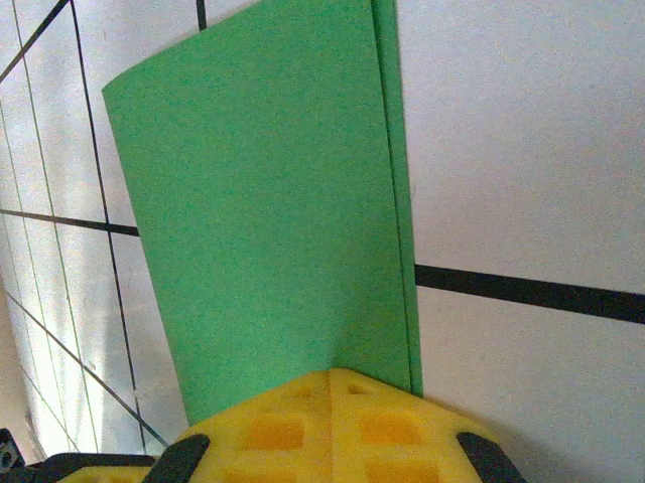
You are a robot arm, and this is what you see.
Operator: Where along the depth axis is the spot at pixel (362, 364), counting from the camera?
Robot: Roughly 7.5 cm.
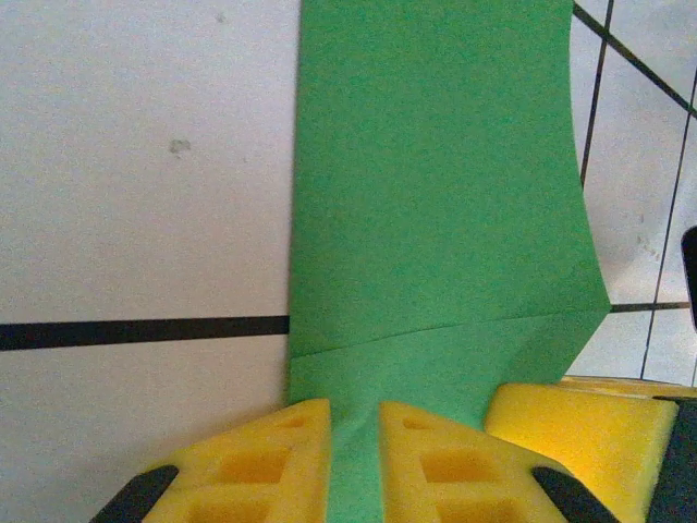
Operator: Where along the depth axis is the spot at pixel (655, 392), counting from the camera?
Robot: Roughly 11.0 cm.
